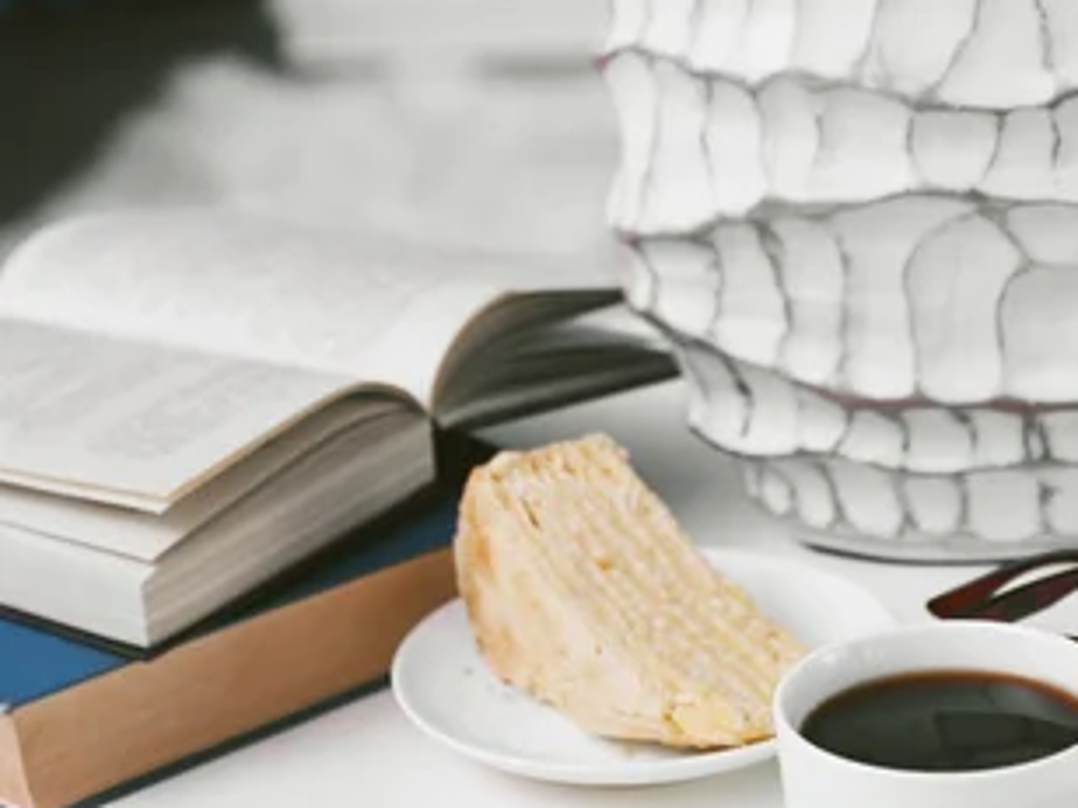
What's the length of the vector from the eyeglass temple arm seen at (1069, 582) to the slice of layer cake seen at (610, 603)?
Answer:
around 5.1 in
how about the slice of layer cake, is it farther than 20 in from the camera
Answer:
yes
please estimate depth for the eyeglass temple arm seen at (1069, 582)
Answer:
around 42.3 in
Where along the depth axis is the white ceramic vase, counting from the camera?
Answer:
around 42.0 in
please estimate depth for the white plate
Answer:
around 40.7 in
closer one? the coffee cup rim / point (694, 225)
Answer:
the coffee cup rim
